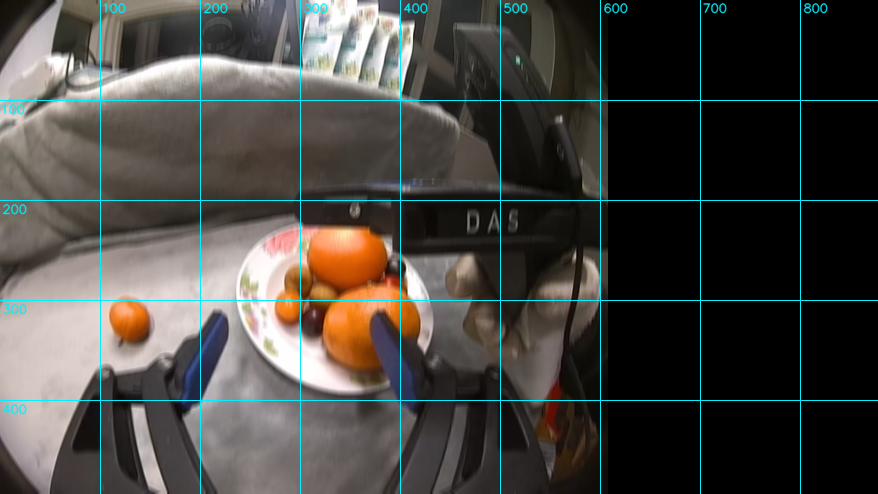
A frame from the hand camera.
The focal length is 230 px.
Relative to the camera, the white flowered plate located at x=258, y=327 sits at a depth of 162 mm.
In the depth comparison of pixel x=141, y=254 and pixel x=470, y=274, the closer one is pixel x=470, y=274.
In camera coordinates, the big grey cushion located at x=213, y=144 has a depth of 203 mm.
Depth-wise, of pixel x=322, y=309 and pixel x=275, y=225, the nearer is pixel x=322, y=309.
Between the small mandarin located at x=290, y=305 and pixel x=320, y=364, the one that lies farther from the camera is the small mandarin located at x=290, y=305.
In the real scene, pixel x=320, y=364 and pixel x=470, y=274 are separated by 118 mm, point to point.
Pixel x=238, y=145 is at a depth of 215 mm.
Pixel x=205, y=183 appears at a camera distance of 230 mm.
